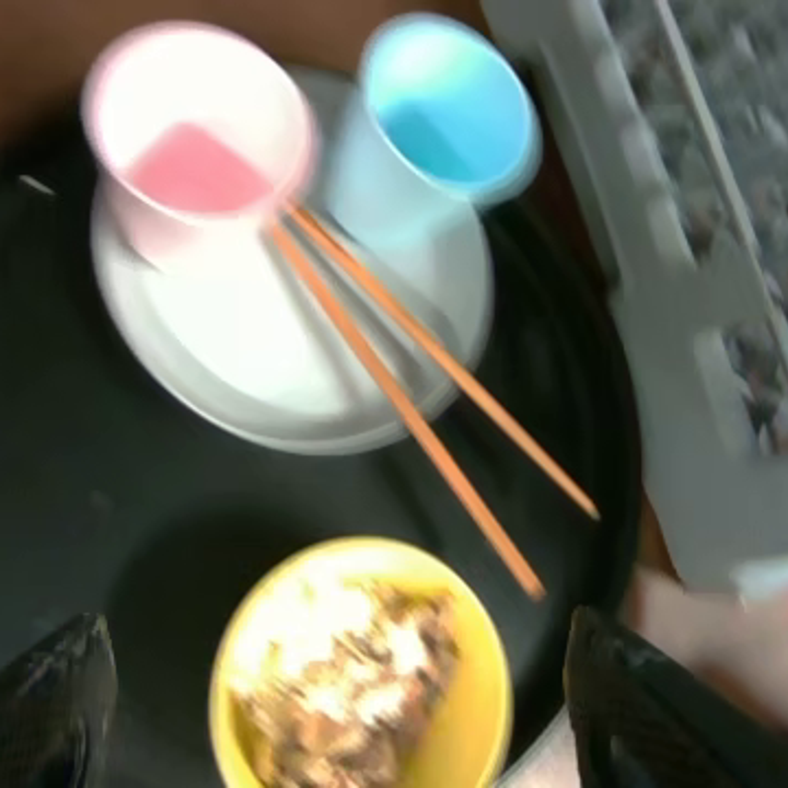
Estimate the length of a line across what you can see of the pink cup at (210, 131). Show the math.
Physical size ≈ 7.9 cm
Endpoints: (101, 165), (308, 102)
Size in the image = √((308 - 101)² + (165 - 102)²) = 216 px
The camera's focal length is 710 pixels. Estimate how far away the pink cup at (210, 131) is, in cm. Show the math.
Distance from the camera = focal length × physical size / size in the image = 710 × 7.9 / 216 = 26.0 cm
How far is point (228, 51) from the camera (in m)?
0.261
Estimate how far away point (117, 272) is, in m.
0.313
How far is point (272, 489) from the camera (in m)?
0.327
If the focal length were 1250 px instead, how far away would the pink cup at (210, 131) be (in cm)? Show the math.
Distance from the camera = focal length × physical size / size in the image = 1250 × 7.9 / 216 = 45.7 cm
